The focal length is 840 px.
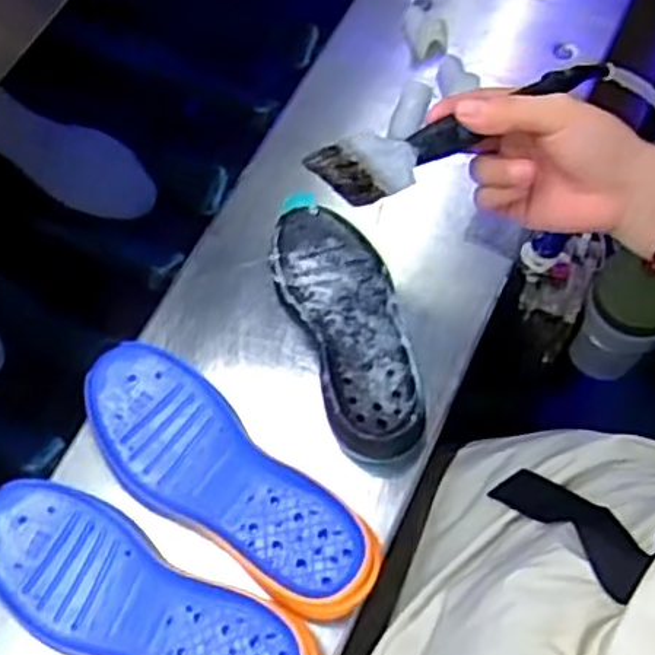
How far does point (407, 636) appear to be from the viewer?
0.535 m

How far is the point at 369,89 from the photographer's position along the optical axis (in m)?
0.767

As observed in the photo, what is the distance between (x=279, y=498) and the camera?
22.58 inches

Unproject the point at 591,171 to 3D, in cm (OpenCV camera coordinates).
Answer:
(13.5, -8.0, 43.5)

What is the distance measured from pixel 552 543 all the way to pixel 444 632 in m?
0.082

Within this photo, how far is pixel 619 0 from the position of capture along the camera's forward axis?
2.791ft

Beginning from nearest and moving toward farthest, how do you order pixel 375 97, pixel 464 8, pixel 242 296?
pixel 242 296 < pixel 375 97 < pixel 464 8

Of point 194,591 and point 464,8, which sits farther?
point 464,8

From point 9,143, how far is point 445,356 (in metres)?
0.411

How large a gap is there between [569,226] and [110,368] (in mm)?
331

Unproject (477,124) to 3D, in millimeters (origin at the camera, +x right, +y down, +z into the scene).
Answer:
(75, -102, 424)

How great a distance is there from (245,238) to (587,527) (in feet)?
1.129

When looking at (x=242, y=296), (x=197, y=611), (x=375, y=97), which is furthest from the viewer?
(x=375, y=97)

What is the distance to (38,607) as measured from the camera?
0.541 m

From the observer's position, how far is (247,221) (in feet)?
2.242

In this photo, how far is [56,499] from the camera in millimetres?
569

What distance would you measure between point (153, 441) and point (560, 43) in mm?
544

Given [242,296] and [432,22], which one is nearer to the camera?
[242,296]

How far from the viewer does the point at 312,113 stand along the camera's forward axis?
74.0cm

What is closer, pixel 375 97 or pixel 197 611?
pixel 197 611

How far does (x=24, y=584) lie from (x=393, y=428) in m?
0.268

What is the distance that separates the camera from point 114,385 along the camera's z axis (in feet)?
1.978

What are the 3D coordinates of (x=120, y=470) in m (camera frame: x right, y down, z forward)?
(-0.145, 0.100, 0.585)
